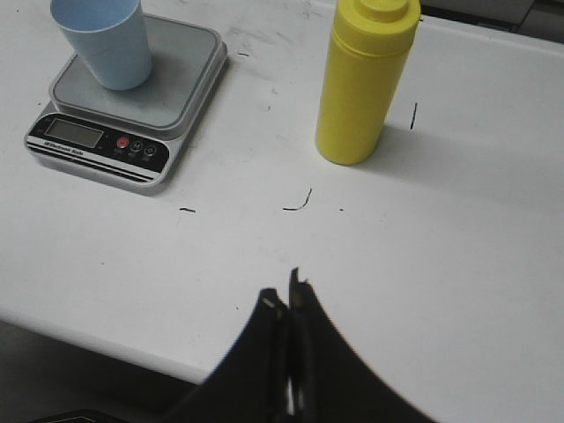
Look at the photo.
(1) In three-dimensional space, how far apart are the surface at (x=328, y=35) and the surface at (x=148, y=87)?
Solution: 9.2 inches
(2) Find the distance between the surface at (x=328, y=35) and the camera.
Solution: 21.1 inches
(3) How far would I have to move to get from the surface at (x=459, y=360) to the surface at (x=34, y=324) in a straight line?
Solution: 13.8 inches
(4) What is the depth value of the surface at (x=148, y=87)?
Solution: 17.2 inches
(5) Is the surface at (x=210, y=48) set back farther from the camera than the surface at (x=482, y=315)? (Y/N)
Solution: Y
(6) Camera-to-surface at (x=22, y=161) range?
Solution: 17.2 inches
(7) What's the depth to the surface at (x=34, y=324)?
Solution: 14.3 inches
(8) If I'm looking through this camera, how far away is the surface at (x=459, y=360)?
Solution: 13.9 inches
